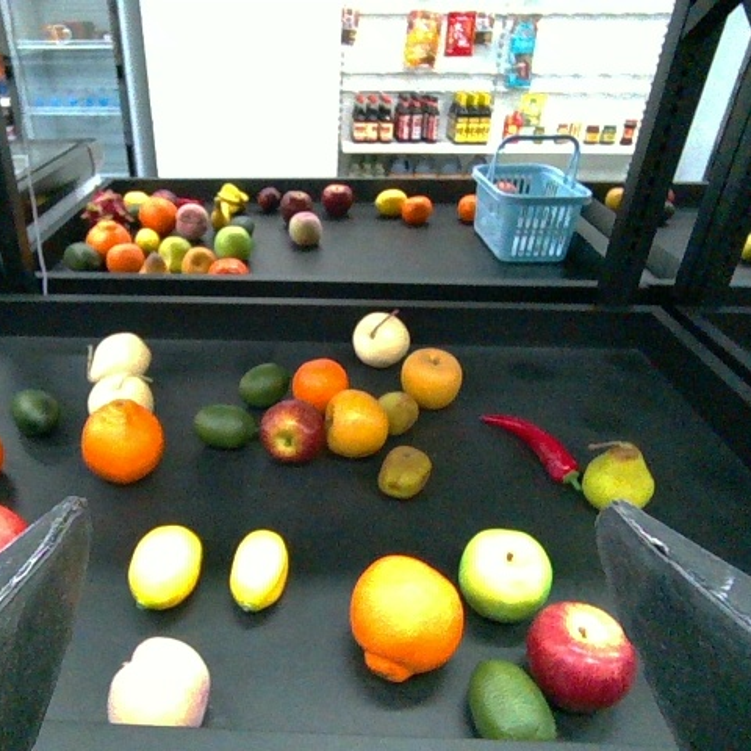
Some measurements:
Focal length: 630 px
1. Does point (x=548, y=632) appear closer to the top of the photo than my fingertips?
no
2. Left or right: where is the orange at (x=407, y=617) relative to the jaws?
right
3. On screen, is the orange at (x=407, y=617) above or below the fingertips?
below
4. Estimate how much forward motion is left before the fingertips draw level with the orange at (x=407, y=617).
26.7 cm
